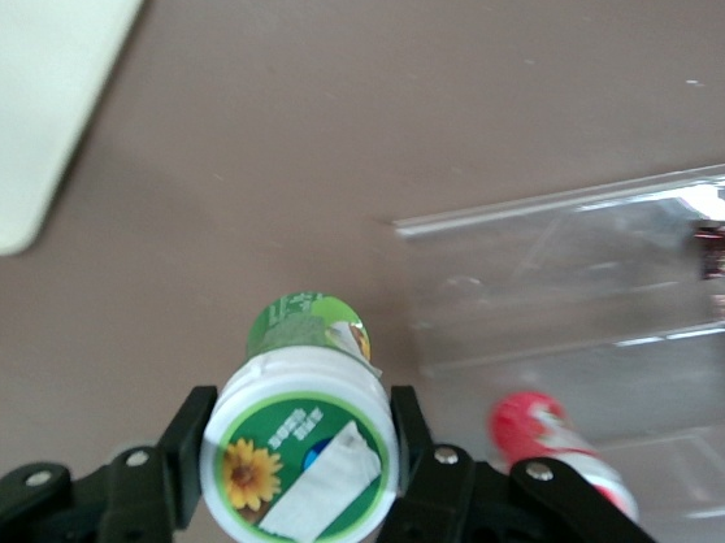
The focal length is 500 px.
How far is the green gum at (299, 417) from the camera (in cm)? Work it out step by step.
Physical span ≈ 4.7 cm
Edge pixels: (209, 417), (391, 417)
Apparent span = 391 - 209 = 182 px
Distance from the camera = focal length * physical span / apparent span = 500 * 4.7 / 182 = 12.9 cm
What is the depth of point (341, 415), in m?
0.128
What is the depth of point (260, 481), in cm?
13.0
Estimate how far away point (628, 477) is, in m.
0.449
